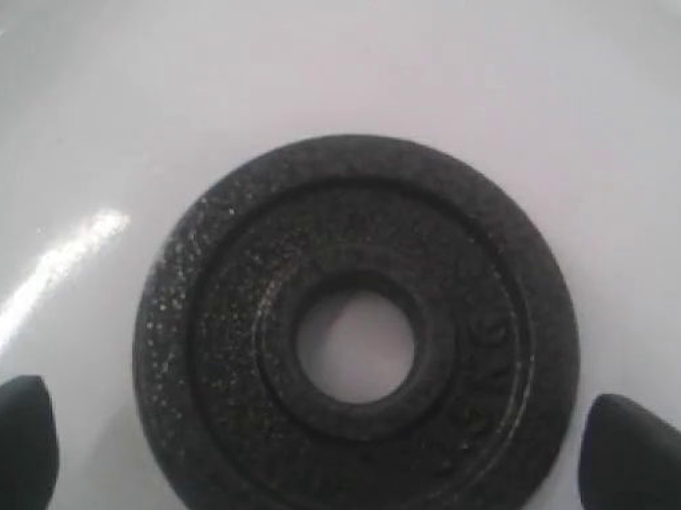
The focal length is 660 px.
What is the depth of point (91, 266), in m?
0.153
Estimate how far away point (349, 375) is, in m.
0.147
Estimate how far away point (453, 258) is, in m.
0.144
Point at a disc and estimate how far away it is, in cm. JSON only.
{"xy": [327, 487], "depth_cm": 12.9}
